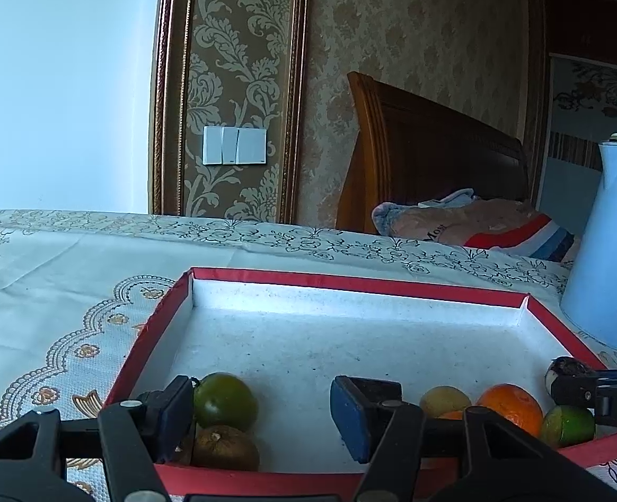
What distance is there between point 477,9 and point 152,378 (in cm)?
220.0

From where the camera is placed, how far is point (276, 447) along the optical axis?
182 mm

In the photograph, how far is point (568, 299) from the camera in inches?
15.74

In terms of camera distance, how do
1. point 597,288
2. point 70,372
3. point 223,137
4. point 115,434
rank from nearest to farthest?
point 115,434
point 70,372
point 597,288
point 223,137

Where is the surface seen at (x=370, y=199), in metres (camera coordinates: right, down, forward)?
(0.186, -0.154, 1.180)

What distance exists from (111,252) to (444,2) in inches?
68.09

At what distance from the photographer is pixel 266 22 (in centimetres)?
86.3

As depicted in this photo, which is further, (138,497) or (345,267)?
(345,267)

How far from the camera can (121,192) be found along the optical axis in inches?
30.61

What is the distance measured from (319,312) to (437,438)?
0.230 meters

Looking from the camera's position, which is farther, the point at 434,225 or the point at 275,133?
the point at 434,225

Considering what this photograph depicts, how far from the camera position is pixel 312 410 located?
214 mm

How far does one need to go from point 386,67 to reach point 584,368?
1285mm

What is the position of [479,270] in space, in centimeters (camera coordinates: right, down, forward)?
(23.7, 2.2, 51.2)

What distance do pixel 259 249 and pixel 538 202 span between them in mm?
3449

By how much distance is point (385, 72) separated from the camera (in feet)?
4.200

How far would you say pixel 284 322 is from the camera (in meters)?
0.304

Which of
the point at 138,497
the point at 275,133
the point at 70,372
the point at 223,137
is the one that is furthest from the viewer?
the point at 275,133

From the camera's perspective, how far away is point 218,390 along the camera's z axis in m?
0.178

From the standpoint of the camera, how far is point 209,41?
77.8 cm

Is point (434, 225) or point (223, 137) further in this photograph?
point (434, 225)

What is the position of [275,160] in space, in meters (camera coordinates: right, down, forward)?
(-0.080, -0.233, 1.001)

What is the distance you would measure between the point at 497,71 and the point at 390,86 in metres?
1.185
